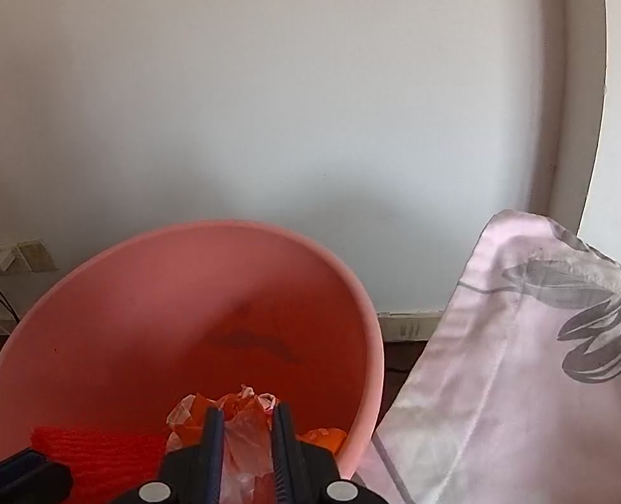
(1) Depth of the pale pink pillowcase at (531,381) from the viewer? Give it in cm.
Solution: Approximately 17.4 cm.
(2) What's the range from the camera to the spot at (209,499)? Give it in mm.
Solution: 68 mm or so.
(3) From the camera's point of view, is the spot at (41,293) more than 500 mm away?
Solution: yes
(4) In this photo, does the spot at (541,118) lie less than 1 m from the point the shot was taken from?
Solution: yes
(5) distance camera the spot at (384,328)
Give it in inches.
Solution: About 31.0 in.
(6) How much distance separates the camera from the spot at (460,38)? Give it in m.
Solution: Depth: 0.446 m.
